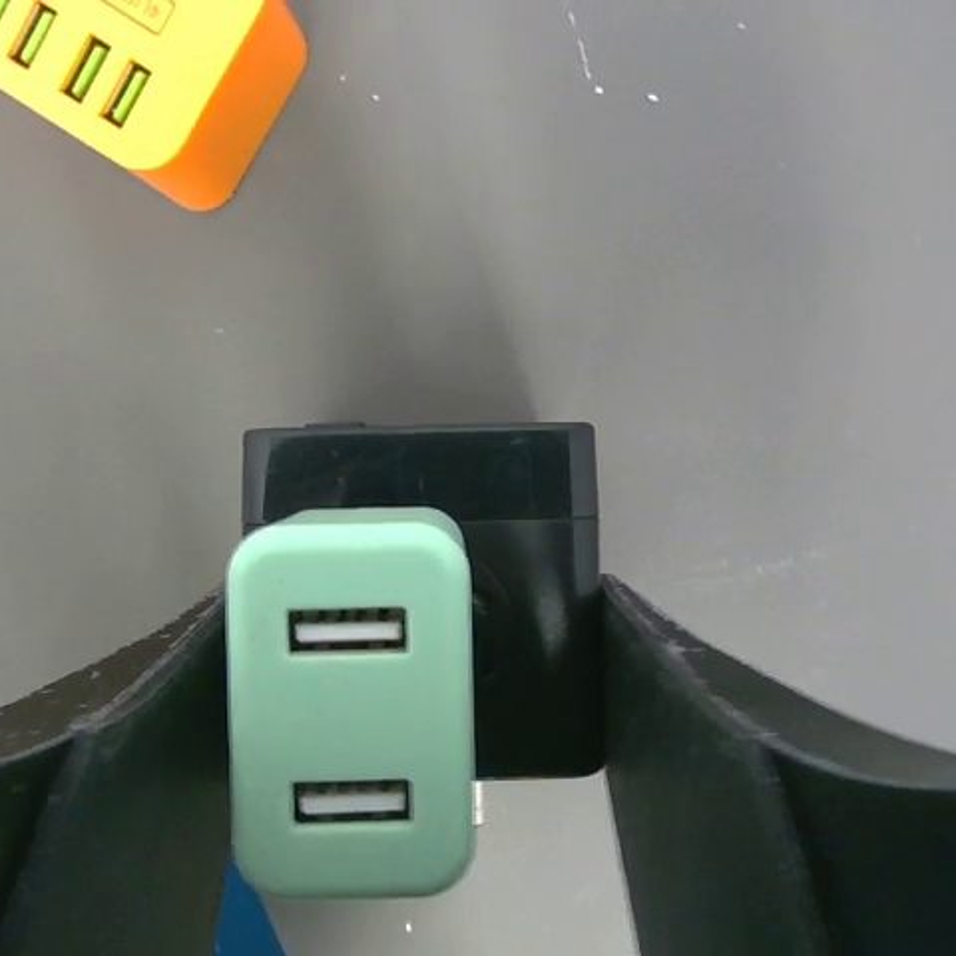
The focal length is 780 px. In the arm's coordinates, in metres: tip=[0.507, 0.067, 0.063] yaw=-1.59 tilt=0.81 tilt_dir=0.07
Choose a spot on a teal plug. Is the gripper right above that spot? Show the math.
Teal plug: at (351, 602)
Where the gripper would land: (426, 590)
Gap right in the picture ≈ -0.003 m
Gap up in the picture ≈ 0.010 m
Picture right, in the arm's axes = (cos(yaw), sin(yaw)) = (cos(-1.59), sin(-1.59)) = (-0.019, -1.000)
Picture up, in the arm's axes = (-sin(yaw), cos(yaw)) = (1.000, -0.019)
Move = gap right · picture right + gap up · picture up = -0.003 · (-0.019, -1.000) + 0.010 · (1.000, -0.019) = (0.010, 0.003) m
New position = tip + move = (0.507, 0.067) + (0.010, 0.003) = (0.517, 0.070) m
Length of the move = √(0.010² + 0.003²) = 0.010 m
Lined up (within 0.02 m)? 0.010 < 0.02, so yes
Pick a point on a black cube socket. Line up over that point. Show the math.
Black cube socket: at (514, 486)
Where the gripper would land: (426, 590)
Gap right in the picture ≈ 0.017 m
Gap up in the picture ≈ 0.021 m
Picture right, in the arm's axes = (cos(yaw), sin(yaw)) = (cos(-1.59), sin(-1.59)) = (-0.019, -1.000)
Picture up, in the arm's axes = (-sin(yaw), cos(yaw)) = (1.000, -0.019)
Move = gap right · picture right + gap up · picture up = 0.017 · (-0.019, -1.000) + 0.021 · (1.000, -0.019) = (0.021, -0.017) m
New position = tip + move = (0.507, 0.067) + (0.021, -0.017) = (0.528, 0.050) m
Length of the move = √(0.021² + (-0.017)²) = 0.027 m
Lined up to begin with (within 0.02 m)? 0.027 ≥ 0.02, so no
